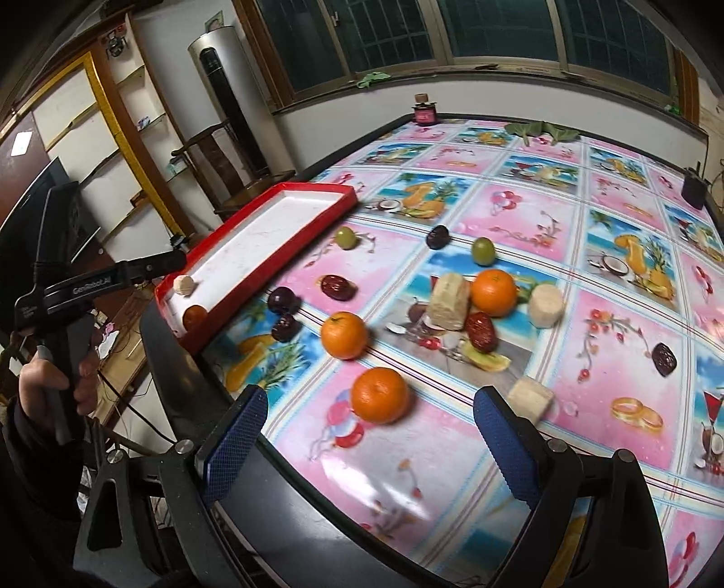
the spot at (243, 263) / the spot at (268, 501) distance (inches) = 12.1
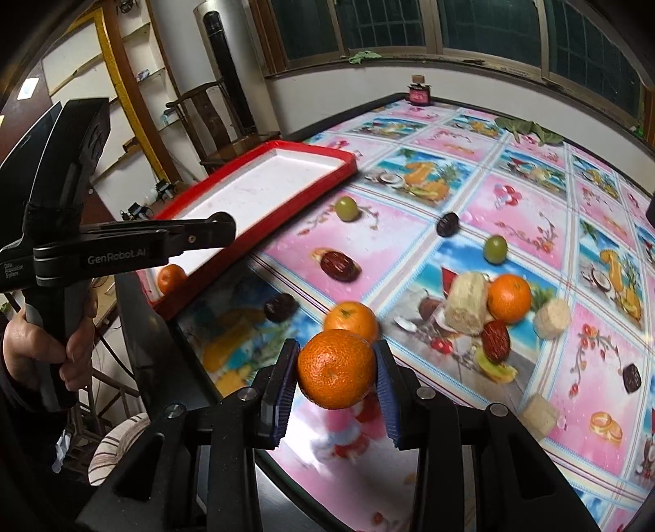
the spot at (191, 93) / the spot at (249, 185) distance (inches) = 59.6
